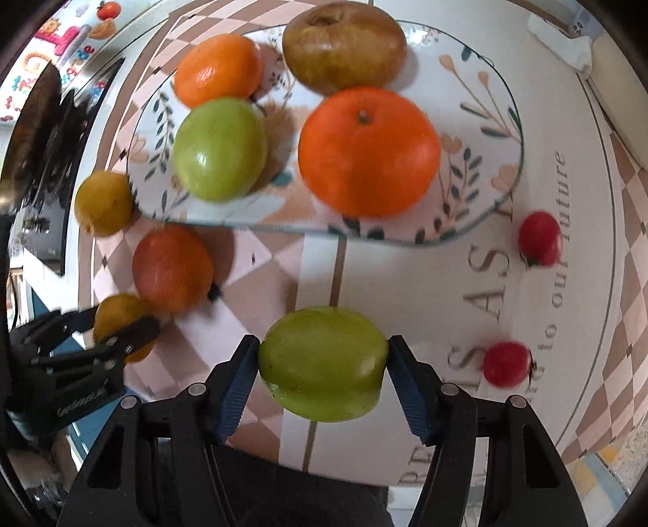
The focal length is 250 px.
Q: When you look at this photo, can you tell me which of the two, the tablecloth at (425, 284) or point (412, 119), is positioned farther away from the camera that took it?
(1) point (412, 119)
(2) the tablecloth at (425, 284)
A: (2)
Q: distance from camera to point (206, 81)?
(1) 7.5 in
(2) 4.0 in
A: (2)
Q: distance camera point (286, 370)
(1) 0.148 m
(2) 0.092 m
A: (2)
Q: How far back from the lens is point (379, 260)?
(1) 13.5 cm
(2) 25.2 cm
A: (1)
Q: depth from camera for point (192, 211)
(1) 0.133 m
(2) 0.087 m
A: (1)
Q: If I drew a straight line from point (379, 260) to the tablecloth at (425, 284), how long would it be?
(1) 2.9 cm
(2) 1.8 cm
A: (1)
